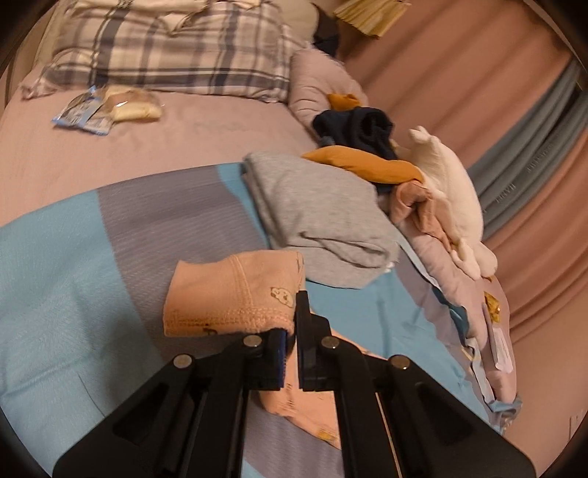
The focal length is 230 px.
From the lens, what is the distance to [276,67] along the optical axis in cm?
54.3

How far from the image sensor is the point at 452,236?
61.0 cm

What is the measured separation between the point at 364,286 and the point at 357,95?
0.806 m

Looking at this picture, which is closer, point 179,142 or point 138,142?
point 138,142

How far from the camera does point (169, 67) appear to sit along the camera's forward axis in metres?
0.299

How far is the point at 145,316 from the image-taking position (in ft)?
0.462

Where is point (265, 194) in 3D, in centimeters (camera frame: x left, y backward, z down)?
(3.6, -27.2, -5.7)

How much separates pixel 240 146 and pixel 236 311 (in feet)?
1.114

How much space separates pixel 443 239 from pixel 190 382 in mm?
740

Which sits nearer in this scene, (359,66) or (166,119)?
(166,119)

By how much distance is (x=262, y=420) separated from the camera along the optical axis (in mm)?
141

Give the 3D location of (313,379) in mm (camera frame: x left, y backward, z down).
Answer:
(-6, -64, 45)

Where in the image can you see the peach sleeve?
(232,294)

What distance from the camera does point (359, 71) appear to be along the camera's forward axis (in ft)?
3.578

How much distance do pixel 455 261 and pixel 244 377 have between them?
72.1cm

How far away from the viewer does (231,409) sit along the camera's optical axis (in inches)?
1.72

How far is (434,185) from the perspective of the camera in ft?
1.812

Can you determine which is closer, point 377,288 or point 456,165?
point 377,288
